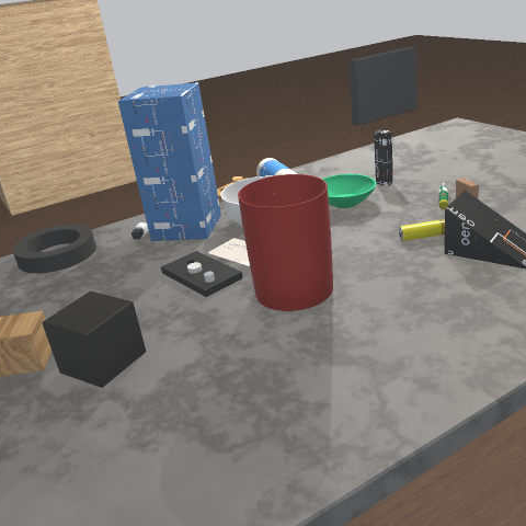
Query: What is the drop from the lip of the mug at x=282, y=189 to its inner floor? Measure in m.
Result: 0.122
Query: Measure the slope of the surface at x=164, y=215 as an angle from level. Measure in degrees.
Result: 90
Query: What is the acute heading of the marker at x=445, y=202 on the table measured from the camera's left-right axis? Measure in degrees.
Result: 75
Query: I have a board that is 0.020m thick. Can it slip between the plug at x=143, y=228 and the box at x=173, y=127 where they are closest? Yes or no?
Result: no
